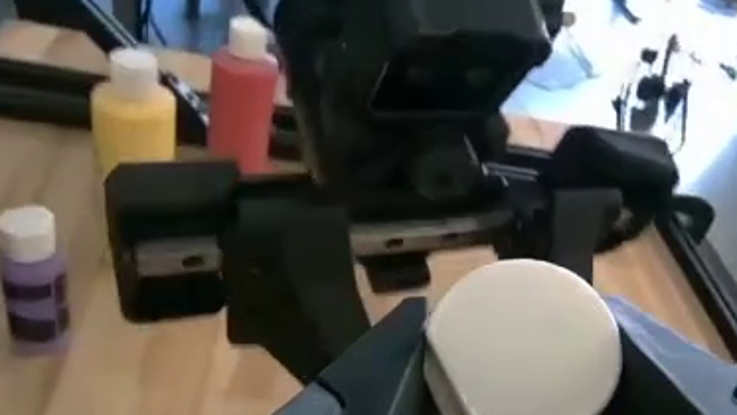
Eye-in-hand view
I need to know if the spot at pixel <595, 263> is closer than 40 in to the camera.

Yep.

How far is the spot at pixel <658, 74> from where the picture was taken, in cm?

229.7 cm.

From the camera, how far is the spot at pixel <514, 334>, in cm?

8.6 cm.

